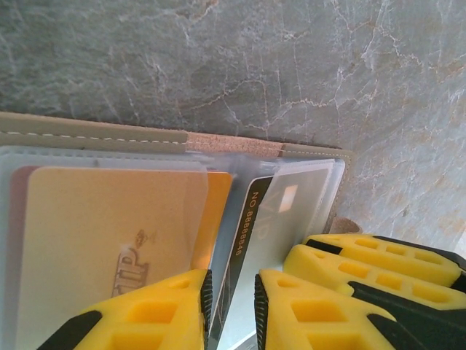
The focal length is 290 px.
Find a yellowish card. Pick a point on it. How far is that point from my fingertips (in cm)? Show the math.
Where the fingertips would meet: at (233, 281), depth ≈ 9.4 cm
Yellowish card: at (109, 232), depth ≈ 7.3 cm
Forward = object depth - fingertip depth = 7.3 - 9.4 = -2.1 cm
Right of the fingertips ≈ -3.2 cm
Down from the fingertips ≈ -2.0 cm
Straight-line distance = sqrt(forward^2 + right^2 + down^2) = sqrt((-2.1)^2 + (-3.2)^2 + (-2.0)^2) = 4.3 cm
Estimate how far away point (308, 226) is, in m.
0.137
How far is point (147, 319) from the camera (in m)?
0.072
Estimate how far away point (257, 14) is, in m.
0.086
